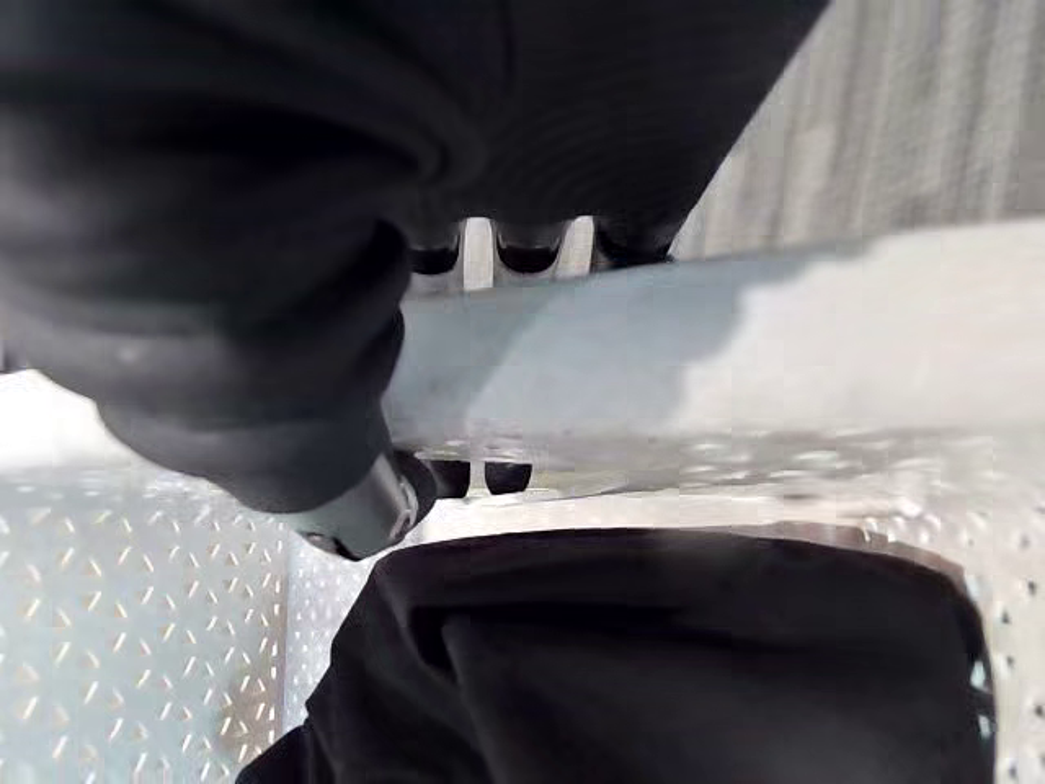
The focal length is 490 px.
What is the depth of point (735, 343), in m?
0.077
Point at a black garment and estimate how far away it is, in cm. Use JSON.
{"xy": [653, 672], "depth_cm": 12.4}
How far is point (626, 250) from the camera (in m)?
0.097
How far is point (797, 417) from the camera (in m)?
0.081
